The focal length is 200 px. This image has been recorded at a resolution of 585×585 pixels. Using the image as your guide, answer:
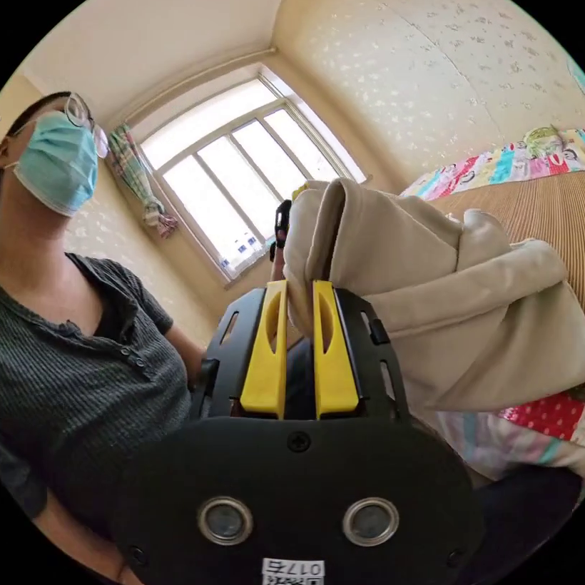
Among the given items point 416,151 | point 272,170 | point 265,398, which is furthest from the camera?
point 272,170

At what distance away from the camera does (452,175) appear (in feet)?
3.269

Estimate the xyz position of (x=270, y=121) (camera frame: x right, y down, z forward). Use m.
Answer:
(-0.273, -2.003, 1.838)

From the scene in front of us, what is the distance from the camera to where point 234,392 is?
2.49 inches

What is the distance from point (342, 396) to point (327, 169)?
2.527 meters

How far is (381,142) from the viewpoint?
167.3 cm

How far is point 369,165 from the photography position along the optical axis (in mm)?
1926

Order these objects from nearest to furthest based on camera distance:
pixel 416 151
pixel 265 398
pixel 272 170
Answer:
pixel 265 398, pixel 416 151, pixel 272 170

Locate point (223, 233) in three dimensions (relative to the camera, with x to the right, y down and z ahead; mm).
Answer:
(-704, -595, 1919)

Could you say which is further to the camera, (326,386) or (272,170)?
(272,170)

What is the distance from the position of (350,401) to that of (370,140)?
8.473 ft

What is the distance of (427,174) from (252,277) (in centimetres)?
201.9

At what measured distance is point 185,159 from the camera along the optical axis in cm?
167.6

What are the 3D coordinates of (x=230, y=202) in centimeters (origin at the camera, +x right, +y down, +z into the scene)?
(-64.7, -92.2, 188.0)

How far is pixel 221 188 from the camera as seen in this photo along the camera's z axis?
6.019ft

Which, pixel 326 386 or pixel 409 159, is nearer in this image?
pixel 326 386

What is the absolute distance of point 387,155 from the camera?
5.724ft

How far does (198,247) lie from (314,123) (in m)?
1.955

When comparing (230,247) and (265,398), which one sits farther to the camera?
(230,247)

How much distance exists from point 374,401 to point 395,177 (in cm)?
254.9

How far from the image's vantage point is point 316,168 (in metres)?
2.050

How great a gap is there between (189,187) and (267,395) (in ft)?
7.504

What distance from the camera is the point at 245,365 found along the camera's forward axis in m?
0.073
